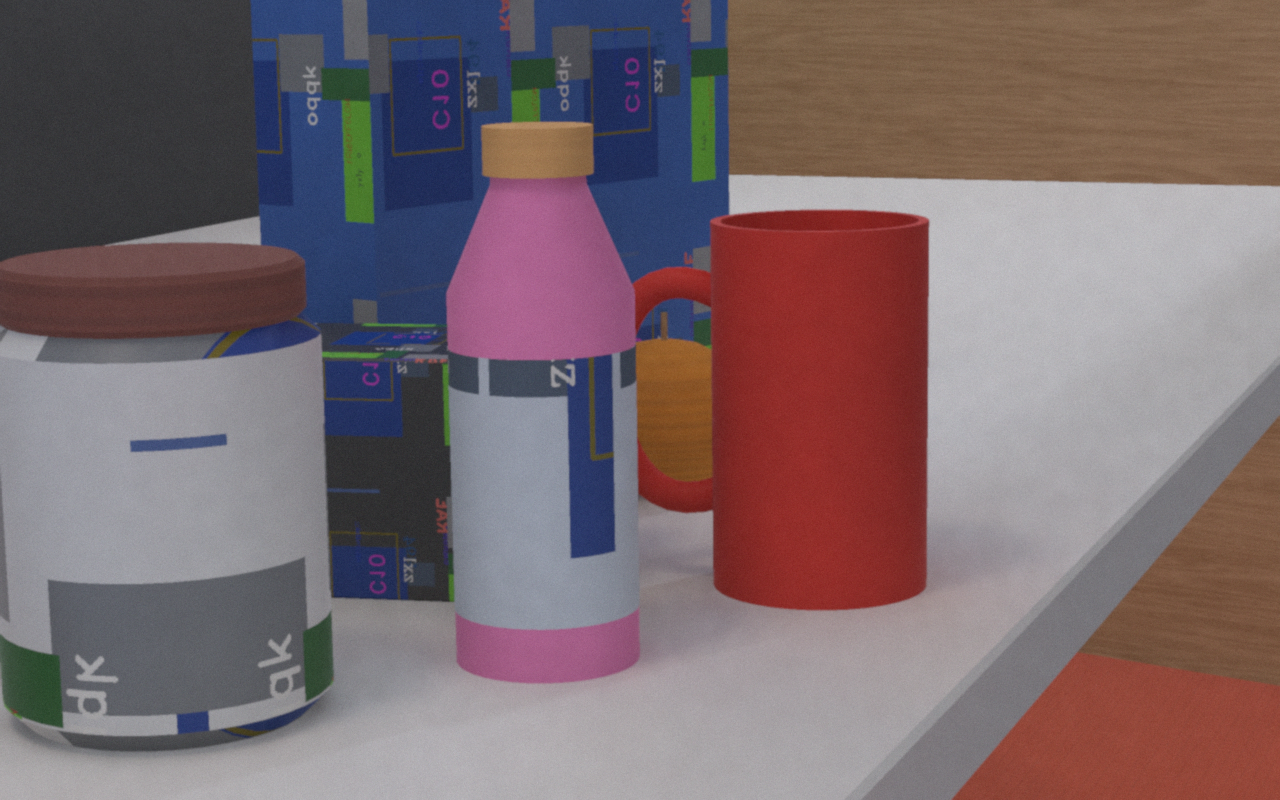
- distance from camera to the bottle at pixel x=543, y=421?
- Depth: 643 millimetres.
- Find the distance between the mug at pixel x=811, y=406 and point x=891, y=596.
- I get 65 millimetres.
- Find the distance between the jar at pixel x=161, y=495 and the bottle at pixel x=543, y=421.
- I get 108 millimetres.
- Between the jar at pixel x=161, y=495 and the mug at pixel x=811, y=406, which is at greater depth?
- The mug is the farther one.
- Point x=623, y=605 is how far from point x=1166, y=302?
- Best guess: 771 millimetres.
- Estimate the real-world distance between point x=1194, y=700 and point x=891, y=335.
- Best guess: 2865 millimetres.
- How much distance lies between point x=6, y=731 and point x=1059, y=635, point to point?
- approx 320 millimetres
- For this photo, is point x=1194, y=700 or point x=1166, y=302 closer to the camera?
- That would be point x=1166, y=302.
